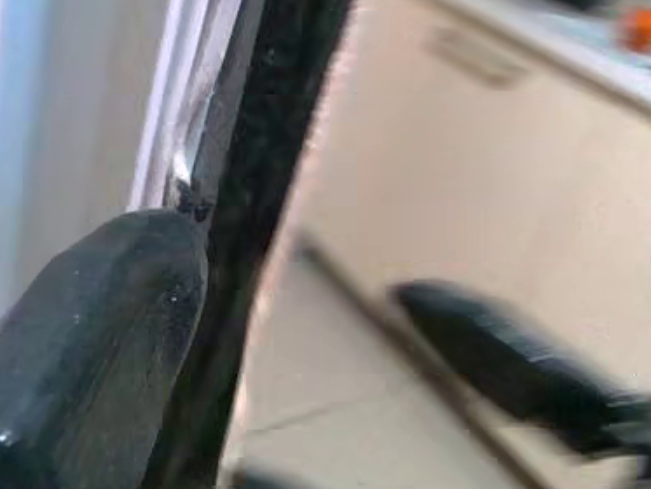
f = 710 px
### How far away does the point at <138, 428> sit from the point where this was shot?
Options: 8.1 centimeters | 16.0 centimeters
8.1 centimeters

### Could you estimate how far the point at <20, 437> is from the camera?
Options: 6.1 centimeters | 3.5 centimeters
6.1 centimeters

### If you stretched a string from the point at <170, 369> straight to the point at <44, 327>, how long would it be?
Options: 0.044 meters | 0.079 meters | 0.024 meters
0.024 meters

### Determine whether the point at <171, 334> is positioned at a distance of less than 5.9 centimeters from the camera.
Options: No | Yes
No

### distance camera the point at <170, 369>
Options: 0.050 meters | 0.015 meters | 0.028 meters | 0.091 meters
0.091 meters

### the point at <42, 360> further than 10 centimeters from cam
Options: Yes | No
No

